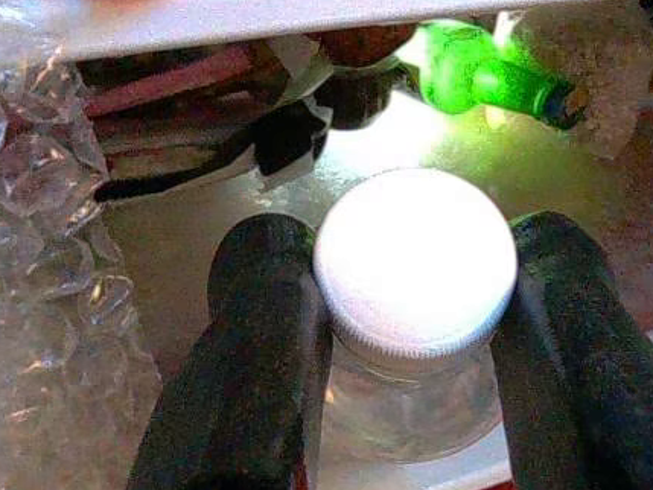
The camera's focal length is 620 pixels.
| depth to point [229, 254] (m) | 0.091 |
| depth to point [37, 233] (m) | 0.098 |
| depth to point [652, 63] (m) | 0.395 |
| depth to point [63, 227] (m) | 0.100 |
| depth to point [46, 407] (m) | 0.108 |
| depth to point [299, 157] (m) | 0.341 |
